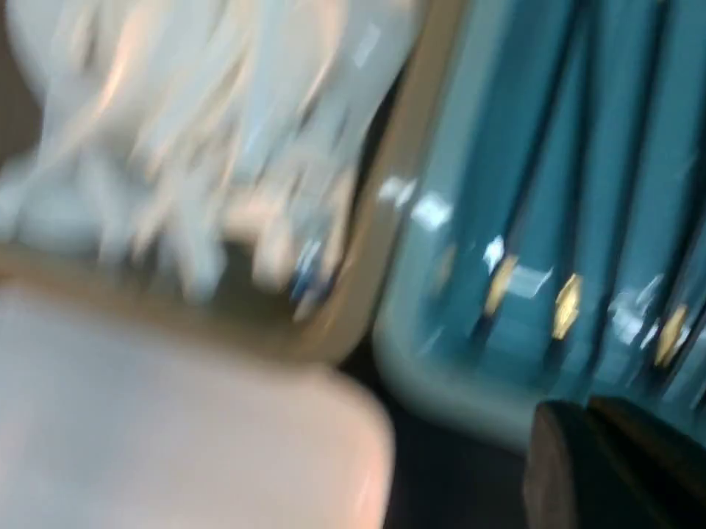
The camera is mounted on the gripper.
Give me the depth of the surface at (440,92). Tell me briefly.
234 mm or so.
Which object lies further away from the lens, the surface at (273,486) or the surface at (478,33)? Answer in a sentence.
The farther one is the surface at (273,486).
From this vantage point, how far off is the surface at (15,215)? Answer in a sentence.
I'd estimate 316 mm.
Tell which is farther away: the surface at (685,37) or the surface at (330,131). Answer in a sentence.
The surface at (685,37) is more distant.
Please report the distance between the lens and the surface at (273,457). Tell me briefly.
Somewhere near 314 mm.
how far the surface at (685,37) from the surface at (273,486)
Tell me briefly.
About 280 mm.
